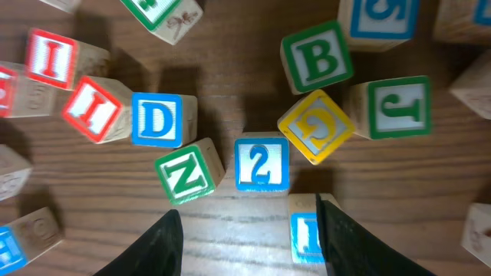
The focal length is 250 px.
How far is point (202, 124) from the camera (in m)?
0.169
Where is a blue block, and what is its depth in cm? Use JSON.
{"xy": [372, 20], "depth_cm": 12.1}
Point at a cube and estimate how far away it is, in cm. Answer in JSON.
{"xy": [189, 169], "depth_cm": 14.2}
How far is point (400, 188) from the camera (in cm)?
15.9
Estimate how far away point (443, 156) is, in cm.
15.4
